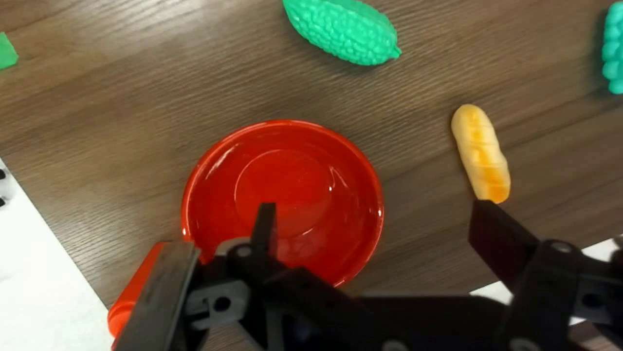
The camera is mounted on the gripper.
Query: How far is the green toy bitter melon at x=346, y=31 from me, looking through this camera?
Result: 10 in
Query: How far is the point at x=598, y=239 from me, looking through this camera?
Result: 15 in
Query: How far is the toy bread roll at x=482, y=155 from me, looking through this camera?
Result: 13 in
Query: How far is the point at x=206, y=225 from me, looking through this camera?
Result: 12 in
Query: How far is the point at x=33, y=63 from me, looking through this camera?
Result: 11 in
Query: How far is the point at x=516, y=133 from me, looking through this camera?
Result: 13 in
